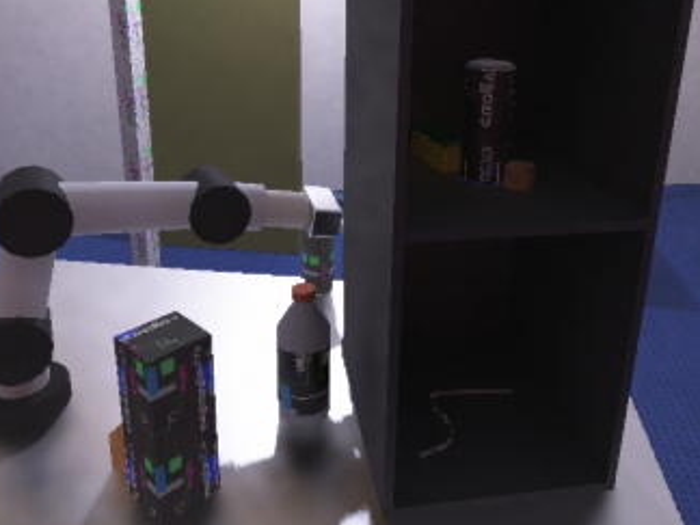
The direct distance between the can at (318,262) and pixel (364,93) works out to 0.48 m.
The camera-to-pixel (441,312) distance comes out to 1.02 m.
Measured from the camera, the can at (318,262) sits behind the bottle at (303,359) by 0.31 m.
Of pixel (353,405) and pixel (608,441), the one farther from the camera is pixel (353,405).
